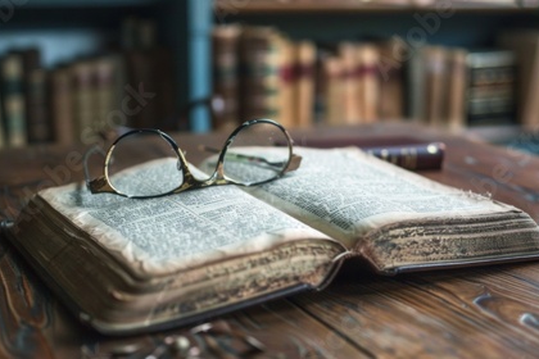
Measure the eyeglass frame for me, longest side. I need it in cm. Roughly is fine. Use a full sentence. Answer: The estimate for the length of the eyeglass frame is 13 centimeters.
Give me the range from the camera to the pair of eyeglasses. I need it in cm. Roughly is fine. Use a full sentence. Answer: The range from the camera to the pair of eyeglasses is 80 centimeters.
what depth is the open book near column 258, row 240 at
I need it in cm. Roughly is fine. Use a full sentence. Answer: The camera sees the open book near column 258, row 240 at a depth of 67 centimeters.
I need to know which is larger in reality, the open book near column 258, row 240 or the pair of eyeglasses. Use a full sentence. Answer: Regardless of how they appear in the image, the bigger of the open book near column 258, row 240 and the pair of eyeglasses is the open book.
